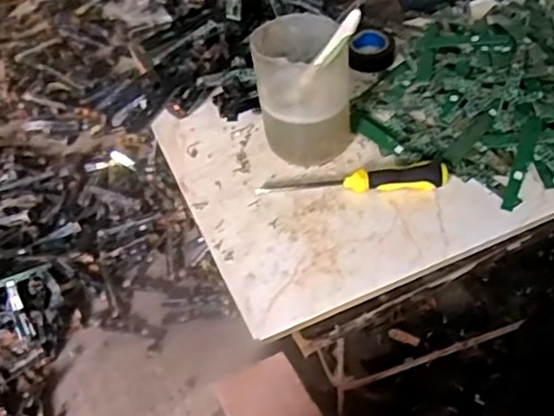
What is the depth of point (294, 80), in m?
0.502
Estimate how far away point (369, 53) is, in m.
0.659
